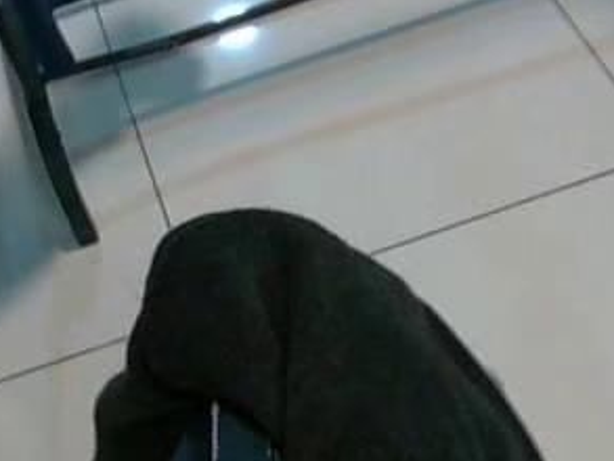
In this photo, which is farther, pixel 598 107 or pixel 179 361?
pixel 598 107

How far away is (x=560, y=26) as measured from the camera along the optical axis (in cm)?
103.4

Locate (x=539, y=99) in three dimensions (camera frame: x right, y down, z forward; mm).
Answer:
(255, -144, 983)

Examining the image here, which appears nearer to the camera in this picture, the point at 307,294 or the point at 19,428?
the point at 307,294

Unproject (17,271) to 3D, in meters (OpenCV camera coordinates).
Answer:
(-0.314, 0.044, 0.908)

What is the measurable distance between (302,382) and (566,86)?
0.964 m

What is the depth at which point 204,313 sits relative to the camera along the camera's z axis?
0.306ft

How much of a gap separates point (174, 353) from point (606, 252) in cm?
85.9

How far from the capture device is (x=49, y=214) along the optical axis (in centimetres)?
94.2

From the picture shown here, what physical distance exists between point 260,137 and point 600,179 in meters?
0.364

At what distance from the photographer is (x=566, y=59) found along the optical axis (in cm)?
101.0

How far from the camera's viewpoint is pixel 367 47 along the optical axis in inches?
40.64

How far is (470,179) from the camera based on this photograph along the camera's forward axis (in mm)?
936

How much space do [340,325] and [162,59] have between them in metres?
0.988

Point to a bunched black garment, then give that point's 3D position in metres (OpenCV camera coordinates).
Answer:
[327, 369], at (0.002, 0.014, 0.087)

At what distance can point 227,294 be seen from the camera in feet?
0.309

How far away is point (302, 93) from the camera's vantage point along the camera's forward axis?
1002 millimetres
